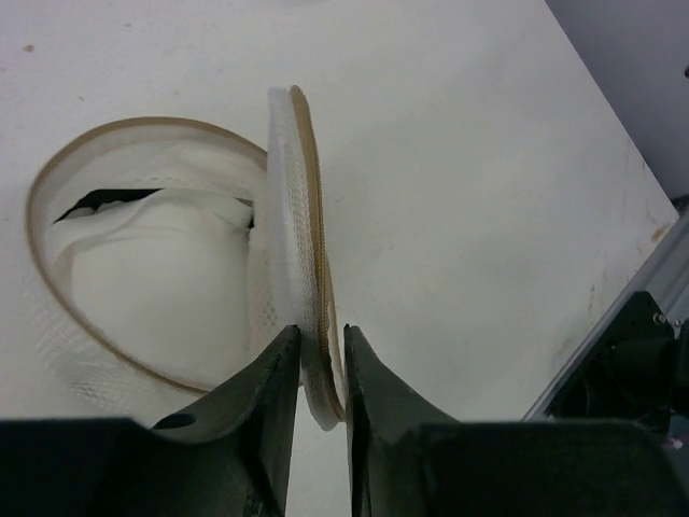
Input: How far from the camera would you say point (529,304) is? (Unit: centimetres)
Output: 43.1 cm.
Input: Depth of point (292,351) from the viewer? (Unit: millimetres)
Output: 120 mm.
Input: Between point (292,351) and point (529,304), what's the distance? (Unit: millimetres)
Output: 371 mm.
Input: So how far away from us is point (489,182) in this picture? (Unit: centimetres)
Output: 43.8 cm.
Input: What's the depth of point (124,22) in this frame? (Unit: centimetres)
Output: 32.6 cm.
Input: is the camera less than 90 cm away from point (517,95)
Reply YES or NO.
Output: YES.
